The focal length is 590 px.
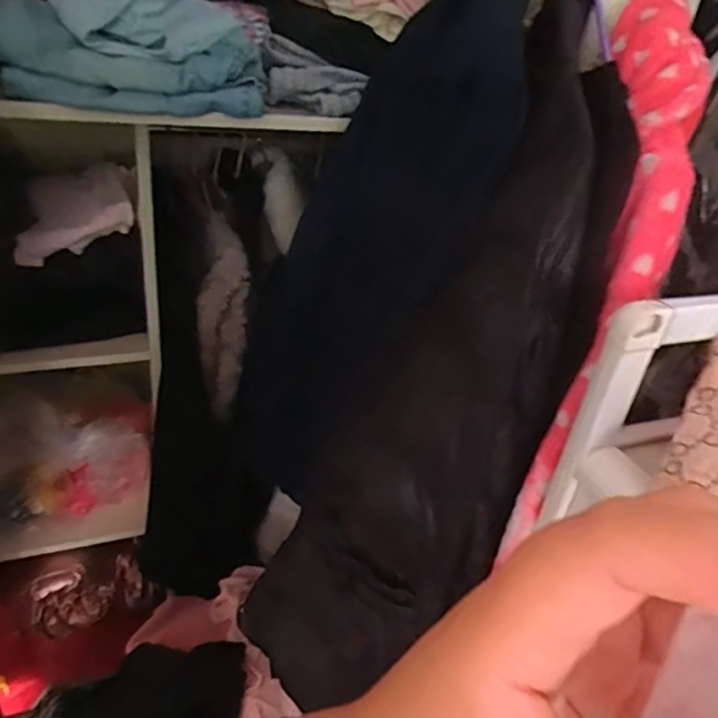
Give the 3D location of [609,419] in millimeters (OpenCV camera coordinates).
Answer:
(148, 36, 356)

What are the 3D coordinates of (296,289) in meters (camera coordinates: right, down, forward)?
(-0.080, -0.089, 0.746)

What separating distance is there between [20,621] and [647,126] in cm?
122.6

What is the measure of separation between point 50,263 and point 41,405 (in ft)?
0.794

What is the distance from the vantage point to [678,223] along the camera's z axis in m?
0.373

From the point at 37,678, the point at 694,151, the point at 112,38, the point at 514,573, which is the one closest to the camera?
the point at 514,573

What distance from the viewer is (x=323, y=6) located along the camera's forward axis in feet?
2.344

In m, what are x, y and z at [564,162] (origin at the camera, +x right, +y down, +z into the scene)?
(0.123, -0.118, 0.358)

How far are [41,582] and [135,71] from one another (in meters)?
0.876

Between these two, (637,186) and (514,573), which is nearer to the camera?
(514,573)

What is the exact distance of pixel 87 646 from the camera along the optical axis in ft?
3.671

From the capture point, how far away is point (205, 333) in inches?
36.13

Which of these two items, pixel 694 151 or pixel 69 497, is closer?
pixel 694 151

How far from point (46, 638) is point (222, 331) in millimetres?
699

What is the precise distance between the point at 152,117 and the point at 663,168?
1.811 ft

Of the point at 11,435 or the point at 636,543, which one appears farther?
the point at 11,435

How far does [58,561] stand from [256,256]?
2.220 feet

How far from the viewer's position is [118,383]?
1200 millimetres

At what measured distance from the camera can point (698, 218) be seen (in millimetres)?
491

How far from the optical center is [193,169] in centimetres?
98.5

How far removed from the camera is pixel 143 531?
1116 mm

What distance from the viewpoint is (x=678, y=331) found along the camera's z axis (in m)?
0.336

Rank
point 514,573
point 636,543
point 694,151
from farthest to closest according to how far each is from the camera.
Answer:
1. point 694,151
2. point 514,573
3. point 636,543
